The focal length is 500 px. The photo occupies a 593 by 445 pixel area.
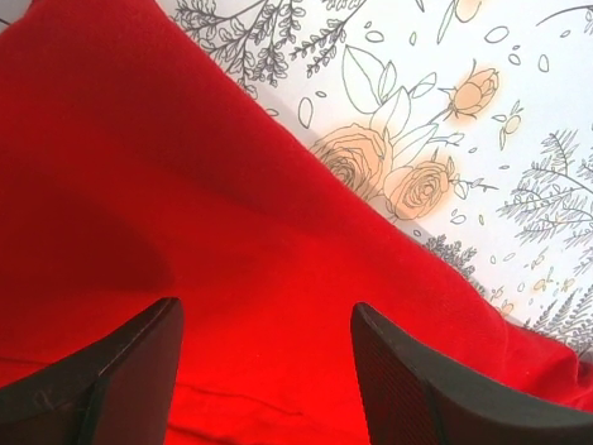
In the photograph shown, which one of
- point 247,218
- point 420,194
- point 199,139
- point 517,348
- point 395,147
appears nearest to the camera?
point 199,139

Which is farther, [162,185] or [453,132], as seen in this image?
[453,132]

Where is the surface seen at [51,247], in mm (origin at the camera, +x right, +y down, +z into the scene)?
(-64, 6, 125)

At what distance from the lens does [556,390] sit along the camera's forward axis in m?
0.373

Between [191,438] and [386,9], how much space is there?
0.589ft

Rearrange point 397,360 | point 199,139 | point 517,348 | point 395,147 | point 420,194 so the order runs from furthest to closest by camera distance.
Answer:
point 517,348 → point 420,194 → point 395,147 → point 199,139 → point 397,360

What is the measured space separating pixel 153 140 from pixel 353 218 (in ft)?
0.234

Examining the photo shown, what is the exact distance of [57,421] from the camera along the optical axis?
6.2 cm

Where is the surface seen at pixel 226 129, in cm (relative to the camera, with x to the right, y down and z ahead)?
(-1.7, -2.3, 12.4)

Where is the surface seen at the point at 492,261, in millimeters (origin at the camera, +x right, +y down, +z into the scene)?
(98, 20, 253)

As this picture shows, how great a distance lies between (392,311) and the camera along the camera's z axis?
0.698 feet

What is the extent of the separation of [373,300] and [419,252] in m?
0.027

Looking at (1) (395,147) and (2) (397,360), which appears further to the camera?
(1) (395,147)

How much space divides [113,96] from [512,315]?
0.275 m

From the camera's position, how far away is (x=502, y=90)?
18.3 cm

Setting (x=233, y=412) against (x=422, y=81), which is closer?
(x=422, y=81)

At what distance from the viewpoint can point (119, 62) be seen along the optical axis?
10.4 cm

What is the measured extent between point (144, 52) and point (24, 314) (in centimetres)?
7.9

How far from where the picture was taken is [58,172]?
0.377ft

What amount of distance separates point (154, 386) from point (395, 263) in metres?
0.107

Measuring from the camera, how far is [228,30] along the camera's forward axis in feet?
0.406

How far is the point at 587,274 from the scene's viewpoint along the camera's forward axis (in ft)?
1.050

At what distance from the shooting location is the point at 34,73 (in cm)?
9.8
